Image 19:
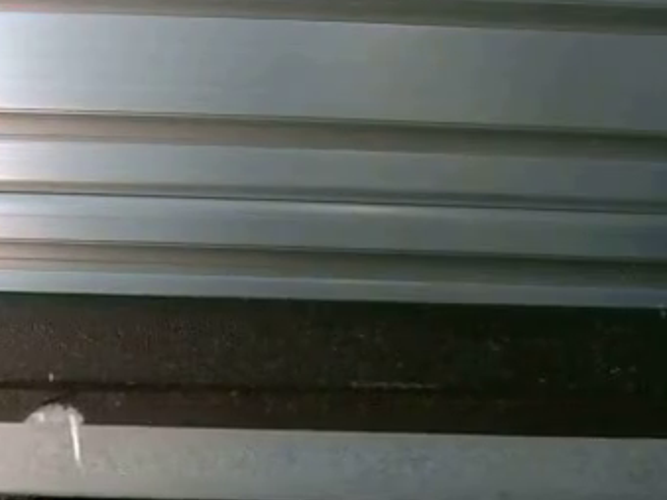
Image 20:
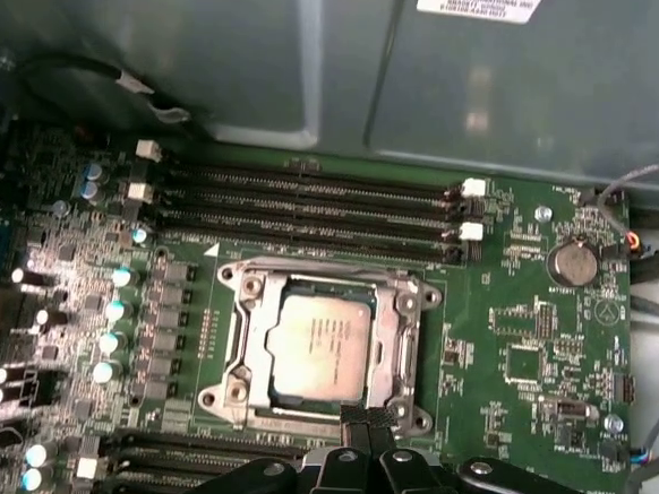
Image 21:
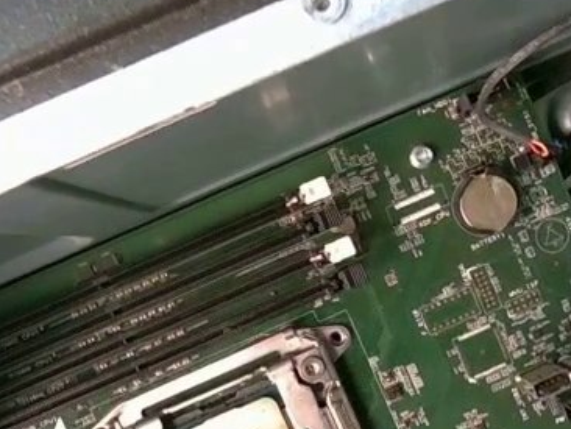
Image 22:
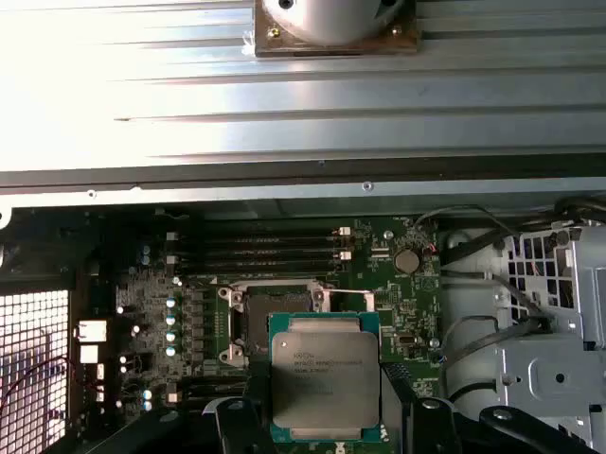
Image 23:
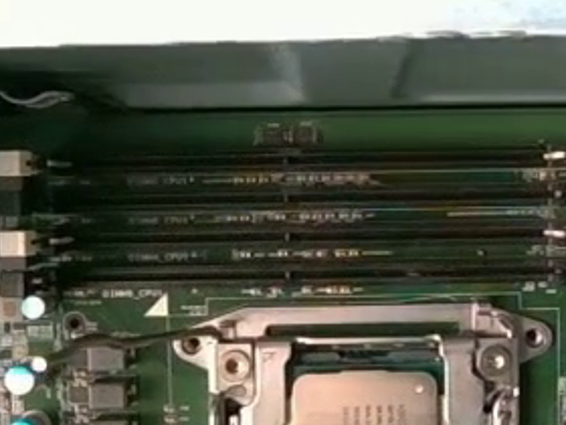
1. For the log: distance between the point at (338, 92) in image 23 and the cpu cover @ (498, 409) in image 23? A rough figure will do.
0.09 m
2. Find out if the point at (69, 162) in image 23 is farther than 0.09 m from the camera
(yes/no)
Yes
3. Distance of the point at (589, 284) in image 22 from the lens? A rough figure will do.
0.25 m
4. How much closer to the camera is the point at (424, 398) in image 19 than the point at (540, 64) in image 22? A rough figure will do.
0.28 m
